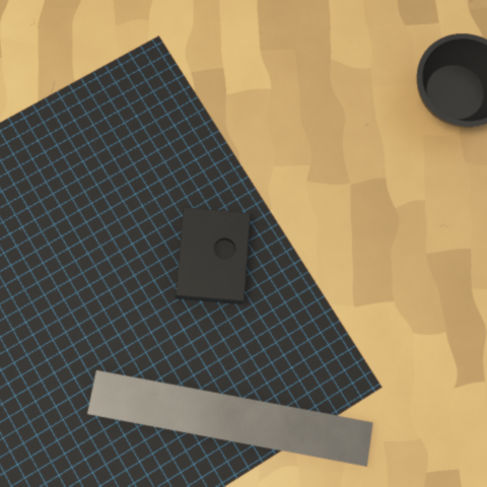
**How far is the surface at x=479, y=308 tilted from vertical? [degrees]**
90°

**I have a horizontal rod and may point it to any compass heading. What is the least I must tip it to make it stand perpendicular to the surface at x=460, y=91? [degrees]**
90°

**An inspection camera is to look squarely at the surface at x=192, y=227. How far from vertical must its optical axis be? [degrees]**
0°

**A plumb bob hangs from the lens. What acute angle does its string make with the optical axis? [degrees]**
12°

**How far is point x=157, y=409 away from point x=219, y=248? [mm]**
125 millimetres

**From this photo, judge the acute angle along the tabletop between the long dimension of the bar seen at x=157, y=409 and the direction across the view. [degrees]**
10°

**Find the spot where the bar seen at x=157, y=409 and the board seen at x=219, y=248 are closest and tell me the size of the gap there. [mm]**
62 millimetres

